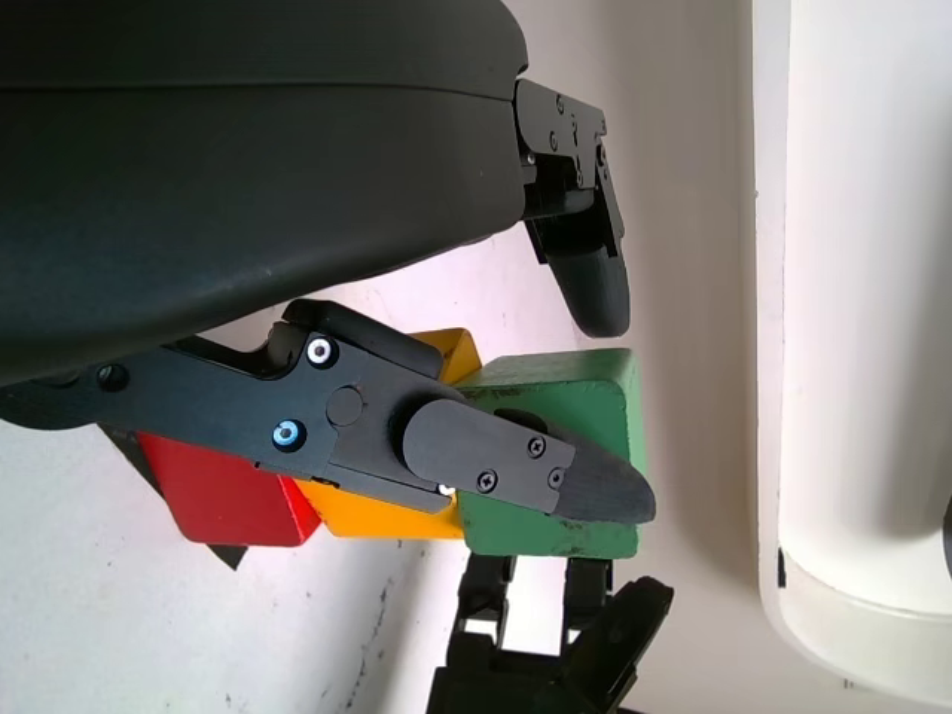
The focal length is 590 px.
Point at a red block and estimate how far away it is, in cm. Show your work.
Location: (226, 502)
Endpoints: (161, 485), (319, 524)
Apparent span = sqrt((319 - 161)^2 + (524 - 485)^2) = 163 px
Physical span ≈ 4.9 cm
Depth = focal length * physical span / apparent span = 590 * 4.9 / 163 = 17.7 cm
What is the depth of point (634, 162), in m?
0.58
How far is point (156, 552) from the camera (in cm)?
17.5
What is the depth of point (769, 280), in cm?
55.6
